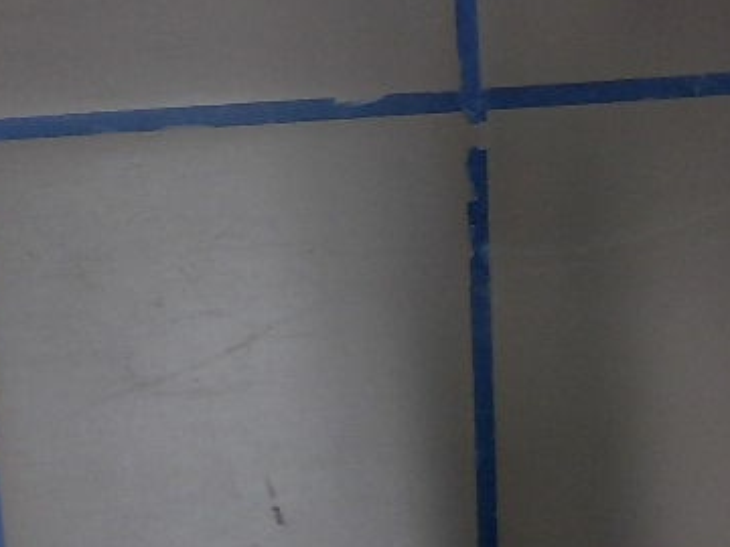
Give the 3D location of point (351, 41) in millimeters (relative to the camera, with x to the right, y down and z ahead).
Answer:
(-6, -106, 432)

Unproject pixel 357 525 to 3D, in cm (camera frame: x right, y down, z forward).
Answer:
(-0.3, 12.5, 46.6)

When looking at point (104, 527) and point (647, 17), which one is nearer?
point (647, 17)

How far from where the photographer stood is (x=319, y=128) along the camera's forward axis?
1.438ft

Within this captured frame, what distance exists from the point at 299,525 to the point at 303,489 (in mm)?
19

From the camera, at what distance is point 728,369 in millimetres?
453

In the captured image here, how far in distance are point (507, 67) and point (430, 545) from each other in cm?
23.6

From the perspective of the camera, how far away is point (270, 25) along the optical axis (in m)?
0.431

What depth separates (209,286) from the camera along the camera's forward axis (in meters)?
0.449

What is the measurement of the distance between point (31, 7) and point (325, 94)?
0.451 feet

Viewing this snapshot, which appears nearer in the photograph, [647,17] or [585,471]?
[647,17]

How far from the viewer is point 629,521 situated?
1.524ft

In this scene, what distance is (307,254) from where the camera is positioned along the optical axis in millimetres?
447

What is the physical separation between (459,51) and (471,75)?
1.2 cm

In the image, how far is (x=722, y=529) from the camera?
0.465 metres

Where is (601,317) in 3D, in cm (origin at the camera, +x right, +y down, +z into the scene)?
(11.4, 2.1, 45.0)

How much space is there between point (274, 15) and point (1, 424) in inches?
9.26

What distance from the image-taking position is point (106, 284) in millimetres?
450

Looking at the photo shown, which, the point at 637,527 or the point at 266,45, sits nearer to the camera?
the point at 266,45

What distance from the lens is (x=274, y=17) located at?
43.1cm

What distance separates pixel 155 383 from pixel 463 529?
16.8 centimetres
